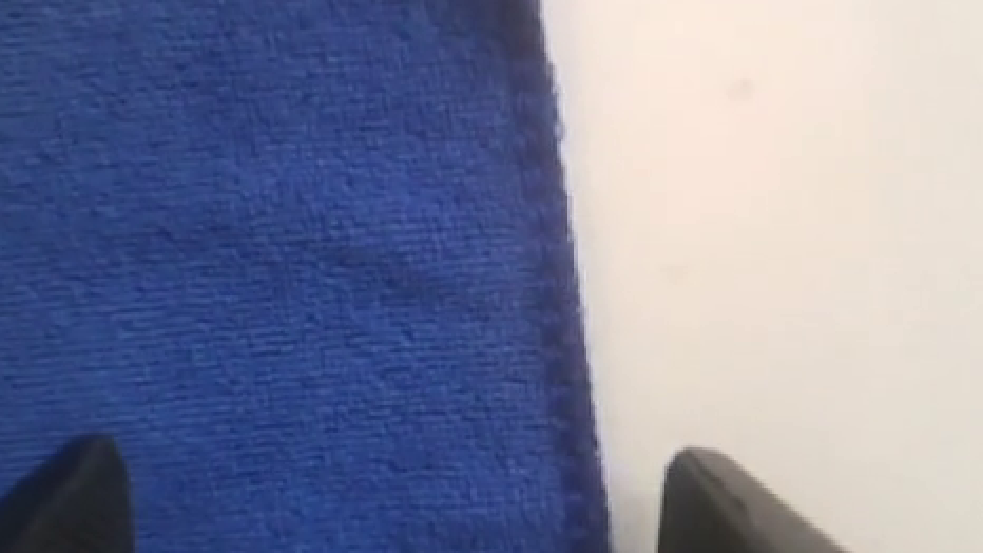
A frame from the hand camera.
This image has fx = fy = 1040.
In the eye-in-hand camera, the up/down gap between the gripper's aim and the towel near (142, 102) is 4.3cm up.
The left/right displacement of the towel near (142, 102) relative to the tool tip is 3.1cm left.
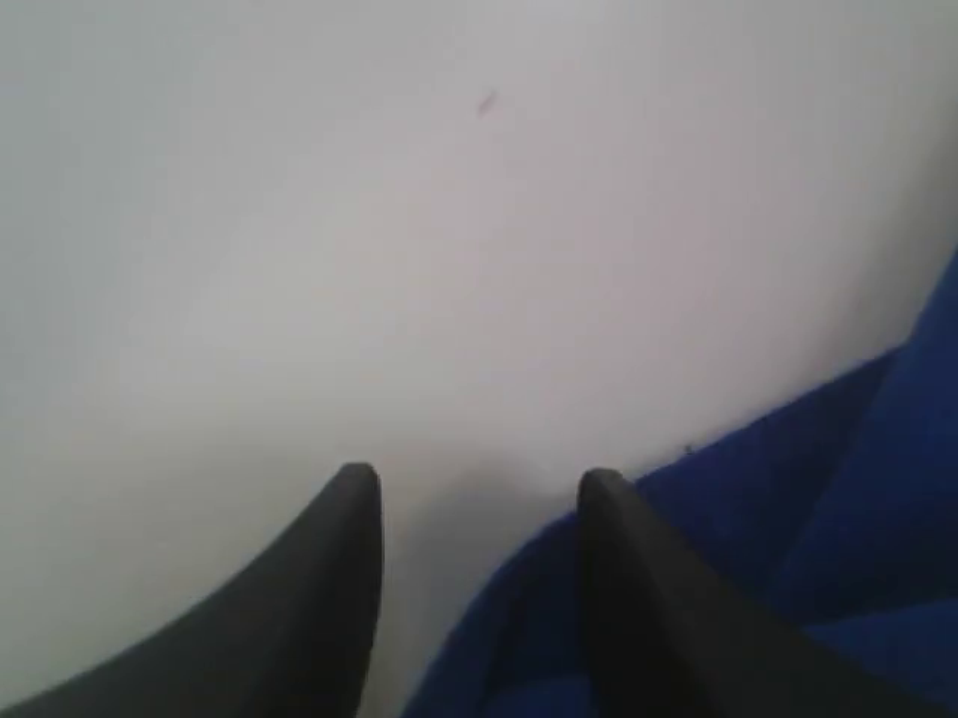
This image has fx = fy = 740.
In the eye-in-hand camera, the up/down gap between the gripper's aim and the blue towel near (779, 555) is 0.9cm down.
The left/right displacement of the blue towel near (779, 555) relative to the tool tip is 5.2cm right.
